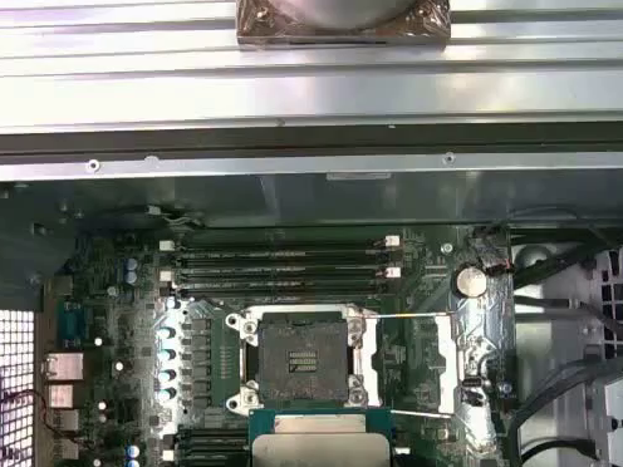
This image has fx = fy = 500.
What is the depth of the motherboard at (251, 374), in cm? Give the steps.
Physical size ~ 30.2 cm
Edge pixels: (45, 379), (513, 369)
Size in the image = sqrt((513 - 45)**2 + (379 - 369)**2) = 468 px
Distance from the camera = focal length * physical size / size in the image = 500 * 30.2 / 468 = 32.3 cm
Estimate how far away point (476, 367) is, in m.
0.332
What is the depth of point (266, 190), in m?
0.264
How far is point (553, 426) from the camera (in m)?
0.341
